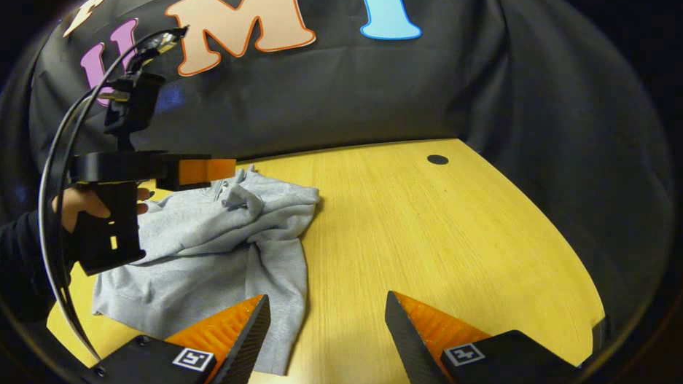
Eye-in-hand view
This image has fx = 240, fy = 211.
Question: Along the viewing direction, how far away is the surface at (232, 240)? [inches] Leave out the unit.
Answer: 13.4

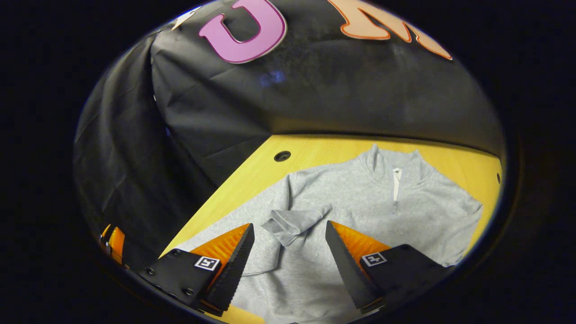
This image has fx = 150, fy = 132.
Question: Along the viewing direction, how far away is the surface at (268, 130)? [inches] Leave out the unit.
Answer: 21.2

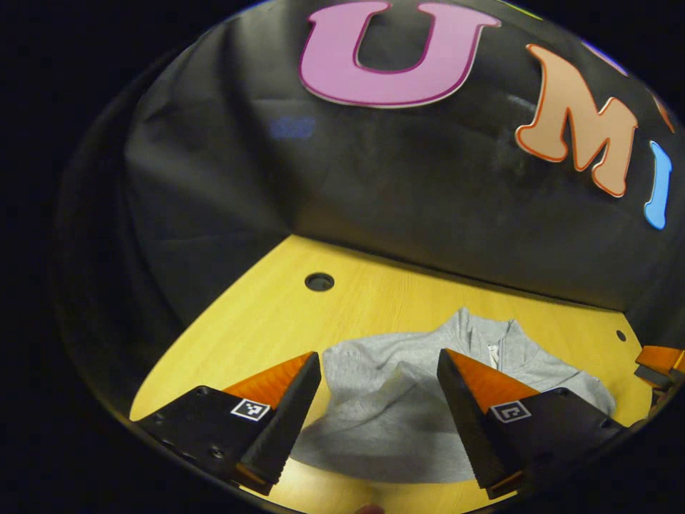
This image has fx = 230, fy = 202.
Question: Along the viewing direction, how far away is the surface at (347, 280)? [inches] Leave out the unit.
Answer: 15.8

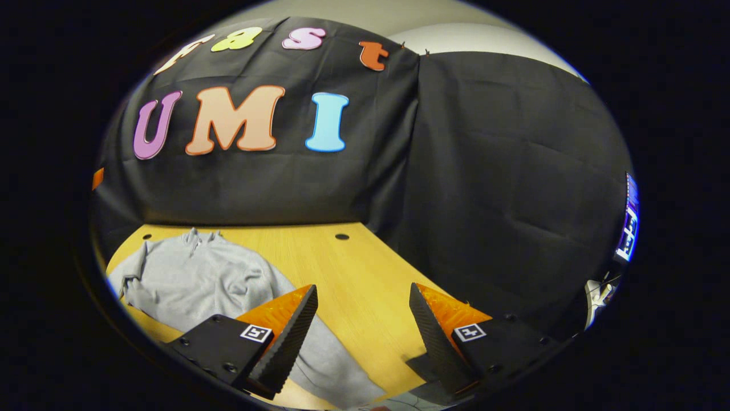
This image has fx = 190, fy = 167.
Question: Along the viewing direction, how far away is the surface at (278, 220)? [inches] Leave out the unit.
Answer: 28.1

